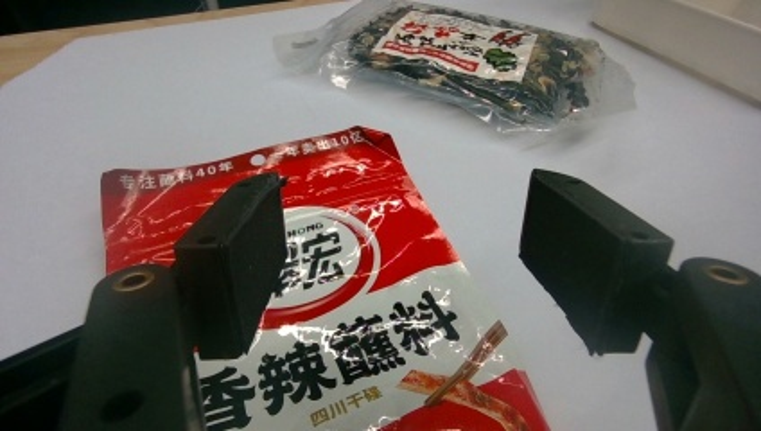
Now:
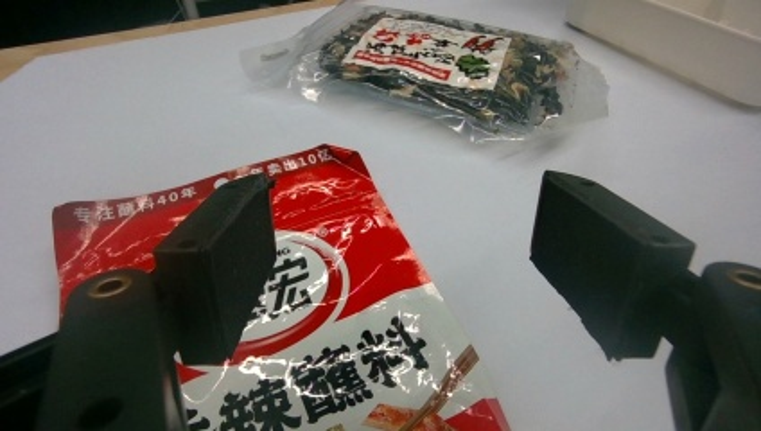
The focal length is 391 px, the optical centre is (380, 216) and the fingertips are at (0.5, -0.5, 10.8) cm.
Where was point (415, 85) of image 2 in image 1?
[443, 74]
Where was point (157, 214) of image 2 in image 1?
[195, 186]
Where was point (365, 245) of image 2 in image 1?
[395, 223]
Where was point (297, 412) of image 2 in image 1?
[332, 374]
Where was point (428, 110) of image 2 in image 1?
[456, 99]
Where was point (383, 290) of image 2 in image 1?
[413, 266]
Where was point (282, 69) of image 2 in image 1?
[312, 56]
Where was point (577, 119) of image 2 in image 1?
[603, 113]
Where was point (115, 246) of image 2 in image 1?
[156, 214]
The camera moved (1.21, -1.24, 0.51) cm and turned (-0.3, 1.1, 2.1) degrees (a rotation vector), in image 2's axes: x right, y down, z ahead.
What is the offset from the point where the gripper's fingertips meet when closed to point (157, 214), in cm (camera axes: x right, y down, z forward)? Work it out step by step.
Match in image 1: (195, 186)
Lens distortion: small
Corrected for the turn = (195, 186) rotated by (0.3, -1.1, -2.1) degrees = (185, 191)
Parallax in x = 185 - 157 = 28 px
Pixels from centre = 185 - 380 = -195 px
Depth = (focal length * move right - pixels from centre * move ahead) / parallax = (391 * 1.21 - (-195) * 0.51) / 28 = (473.11 - (-99.45)) / 28 = 572.56 / 28 = 20.4 cm
Right of the camera ~ -11.8 cm
Down from the camera ~ -0.1 cm
From the fingertips = (right, down, depth) - fingertips = (-11.8, -0.1, 20.4) - (0.5, -0.5, 10.8) = (-12.3, 0.4, 9.6) cm
If I closed now, would that point be between the fingertips? no
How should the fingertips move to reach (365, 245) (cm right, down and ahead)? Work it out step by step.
Match in image 1: (395, 223)
Lens distortion: small
Corrected for the turn = (395, 223) rotated by (0.3, -1.1, -2.1) degrees = (388, 221)
Parallax in y = 221 - 245 = -24 px
Pixels from centre = 221 - 216 = 5 px
Depth = (focal length * move down - pixels from centre * move ahead) / parallax = (391 * (-1.24) - 5 * 0.51) / (-24) = (-484.84 - 2.55) / (-24) = -487.39 / (-24) = 20.3 cm
Right of the camera = (x - centre x) * depth / focal length = (365 - 380) * 20.3 / 391 = -0.8 cm
Down from the camera = (y - centre y) * depth / focal length = (245 - 216) * 20.3 / 391 = 1.5 cm
From the fingertips = (right, down, depth) - fingertips = (-0.8, 1.5, 20.3) - (0.5, -0.5, 10.8) = (-1.3, 2.0, 9.5) cm
If I closed now, would that point be between the fingertips? no
